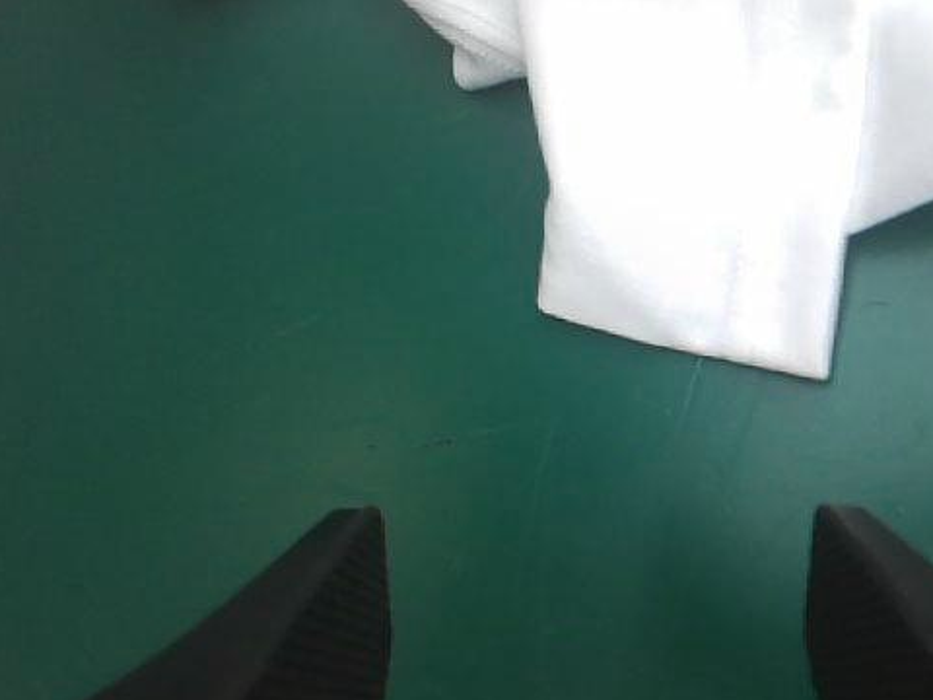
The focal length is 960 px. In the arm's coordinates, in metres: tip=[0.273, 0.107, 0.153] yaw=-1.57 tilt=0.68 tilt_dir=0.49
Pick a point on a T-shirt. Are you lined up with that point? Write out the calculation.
T-shirt: at (718, 158)
Spot straight below the gripper: (716, 568)
Gap right in the picture ≈ 0.003 m
Gap up in the picture ≈ 0.082 m
Picture right, in the arm's axes = (cos(yaw), sin(yaw)) = (cos(-1.57), sin(-1.57)) = (0.001, -1.000)
Picture up, in the arm's axes = (-sin(yaw), cos(yaw)) = (1.000, 0.001)
Move = gap right × picture right + gap up × picture up = 0.003 × (0.001, -1.000) + 0.082 × (1.000, 0.001) = (0.082, -0.003) m
Target = tip + move = (0.273, 0.107) + (0.082, -0.003) = (0.355, 0.104) m
Distance to move = √(0.082² + (-0.003)²) = 0.082 m
Lined up (within 0.02 m)? 0.082 ≥ 0.02, so no
